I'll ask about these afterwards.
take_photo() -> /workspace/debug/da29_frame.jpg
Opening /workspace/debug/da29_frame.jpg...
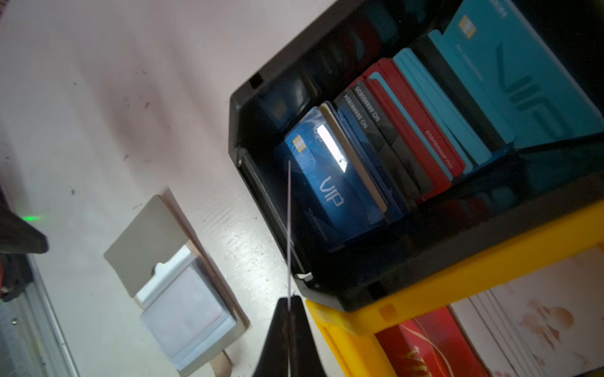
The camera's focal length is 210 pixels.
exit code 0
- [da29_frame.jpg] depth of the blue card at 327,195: 158 millimetres
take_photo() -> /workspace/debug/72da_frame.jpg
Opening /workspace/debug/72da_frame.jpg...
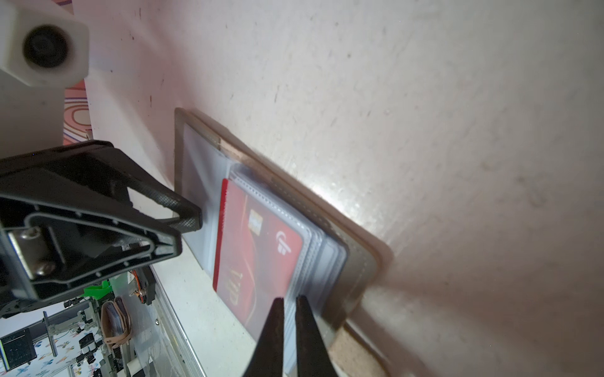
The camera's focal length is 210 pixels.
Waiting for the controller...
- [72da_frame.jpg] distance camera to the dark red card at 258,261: 108 millimetres
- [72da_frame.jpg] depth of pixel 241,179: 104 millimetres
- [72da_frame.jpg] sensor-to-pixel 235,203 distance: 109 millimetres
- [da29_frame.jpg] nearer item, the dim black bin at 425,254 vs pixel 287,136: the dim black bin at 425,254
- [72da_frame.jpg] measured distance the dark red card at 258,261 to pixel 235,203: 30 millimetres
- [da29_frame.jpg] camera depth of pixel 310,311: 145 millimetres
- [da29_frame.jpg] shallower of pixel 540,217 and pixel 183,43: pixel 540,217
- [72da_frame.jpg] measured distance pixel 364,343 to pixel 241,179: 87 millimetres
